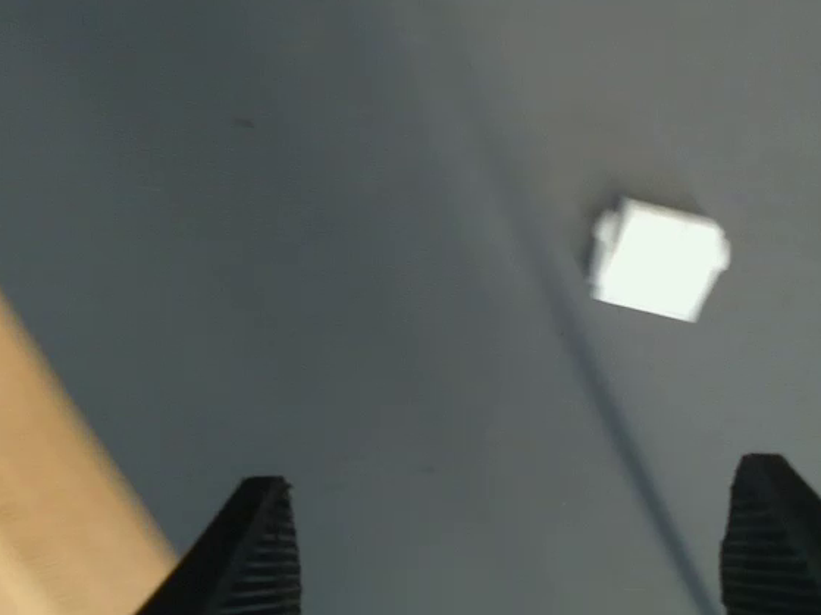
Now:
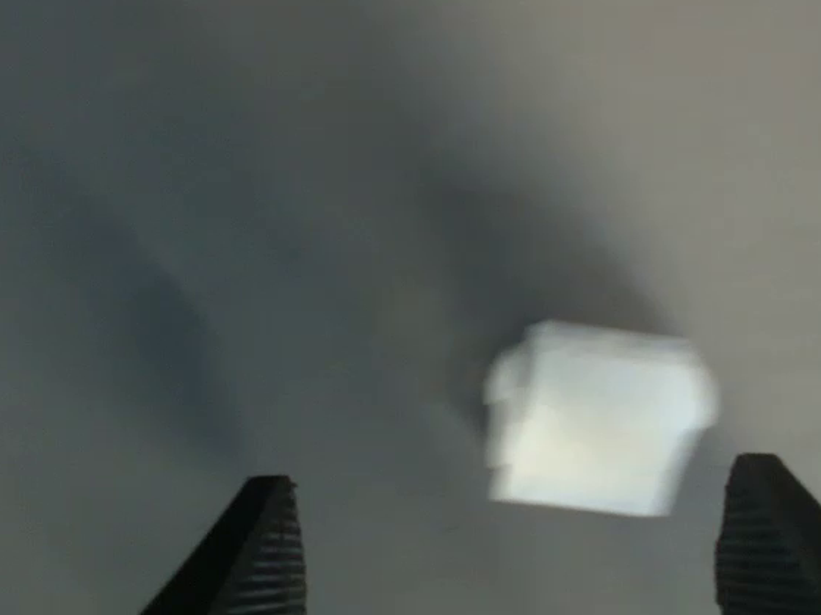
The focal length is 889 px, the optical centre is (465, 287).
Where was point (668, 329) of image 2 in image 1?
[703, 215]
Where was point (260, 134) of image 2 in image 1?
[479, 75]
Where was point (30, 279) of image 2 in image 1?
[335, 151]
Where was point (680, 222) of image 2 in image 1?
[716, 148]
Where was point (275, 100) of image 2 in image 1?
[490, 56]
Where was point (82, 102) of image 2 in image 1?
[384, 49]
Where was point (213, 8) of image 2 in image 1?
[465, 2]
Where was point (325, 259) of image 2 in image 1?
[504, 153]
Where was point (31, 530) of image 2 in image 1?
[303, 310]
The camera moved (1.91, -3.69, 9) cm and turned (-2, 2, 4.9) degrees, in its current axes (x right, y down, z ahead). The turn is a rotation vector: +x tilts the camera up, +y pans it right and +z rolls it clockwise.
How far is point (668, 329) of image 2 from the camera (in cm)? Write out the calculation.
Match in image 1: (703, 215)
Lens distortion: small
With the camera's turn undone = (703, 215) rotated by (2, -2, -4.9) degrees = (663, 166)
Shift in y = 166 - 329 = -163 px
Pixels from centre = 166 - 287 = -121 px
Depth = (focal length * move down - pixels from centre * move ahead) / shift = (889 * (-3.69) - (-121) * 9) / (-163) = (-3280.41 - (-1089)) / (-163) = -2191.41 / (-163) = 13.4 cm
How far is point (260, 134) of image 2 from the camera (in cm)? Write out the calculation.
Match in image 1: (479, 75)
Lens distortion: small
With the camera's turn undone = (479, 75) rotated by (2, -2, -4.9) degrees = (428, 43)
Shift in x = 428 - 260 = 168 px
Pixels from centre = 428 - 465 = -37 px
Depth = (focal length * move right - pixels from centre * move ahead) / shift = (889 * 1.91 - (-37) * 9) / 168 = (1697.99 - (-333)) / 168 = 2030.99 / 168 = 12.1 cm
